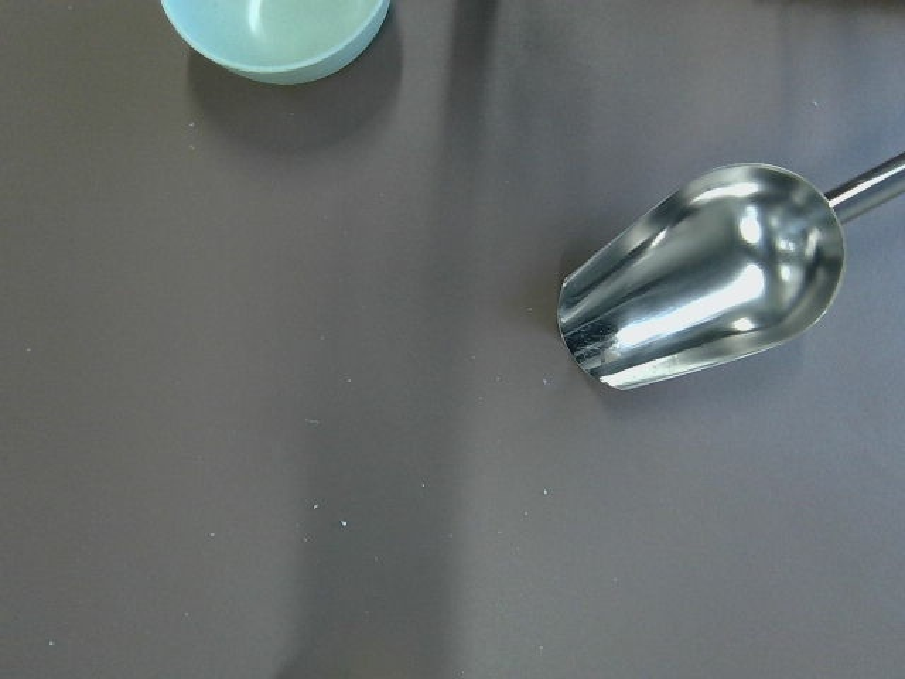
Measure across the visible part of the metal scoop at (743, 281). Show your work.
Actual size ≈ 10.1 cm
Opposite edges: (710, 171), (764, 350)
Apparent size = √((764 - 710)² + (350 - 171)²) = 187 px
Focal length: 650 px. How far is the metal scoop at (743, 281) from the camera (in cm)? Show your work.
Distance = focal length · actual size / apparent size = 650 · 10.1 / 187 = 35.1 cm
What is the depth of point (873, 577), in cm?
35.6
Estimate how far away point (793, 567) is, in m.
0.360
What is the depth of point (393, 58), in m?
0.403
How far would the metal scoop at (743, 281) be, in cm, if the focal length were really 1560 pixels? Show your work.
Distance = focal length · actual size / apparent size = 1560 · 10.1 / 187 = 84.3 cm
